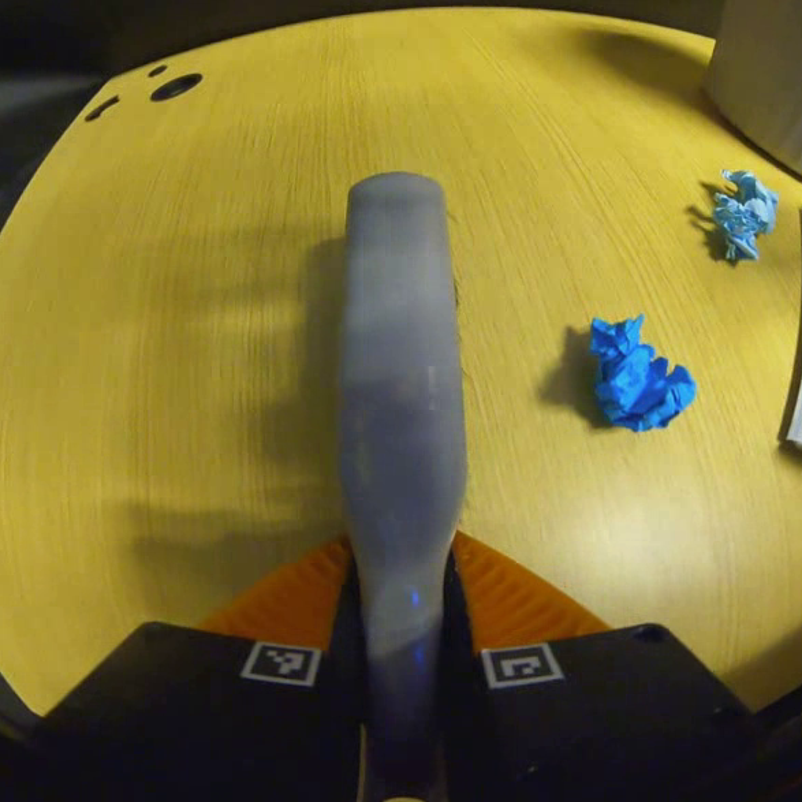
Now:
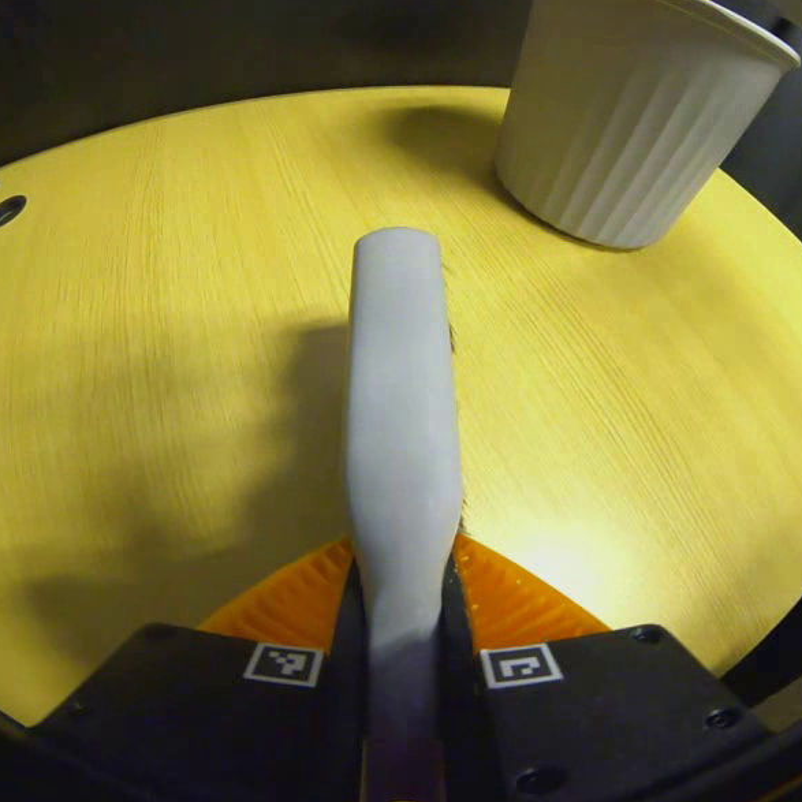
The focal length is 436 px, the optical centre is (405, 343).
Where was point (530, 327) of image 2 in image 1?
hidden
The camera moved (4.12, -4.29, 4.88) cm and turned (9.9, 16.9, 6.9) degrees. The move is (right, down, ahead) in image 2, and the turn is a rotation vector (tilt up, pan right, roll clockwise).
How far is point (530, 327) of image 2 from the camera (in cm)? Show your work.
Same point in image 1: hidden, so can't triangulate
Estimated depth ≈ 27.0 cm
